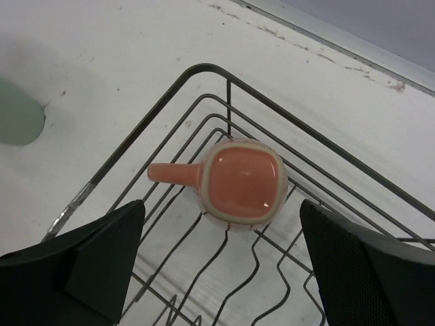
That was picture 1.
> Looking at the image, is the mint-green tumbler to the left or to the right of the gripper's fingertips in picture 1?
Left
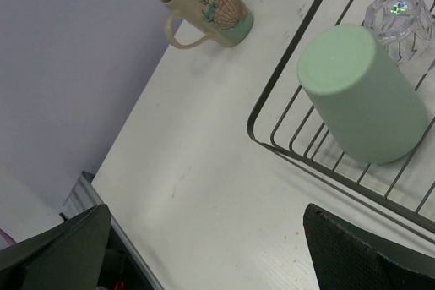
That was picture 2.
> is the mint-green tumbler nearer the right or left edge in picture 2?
Right
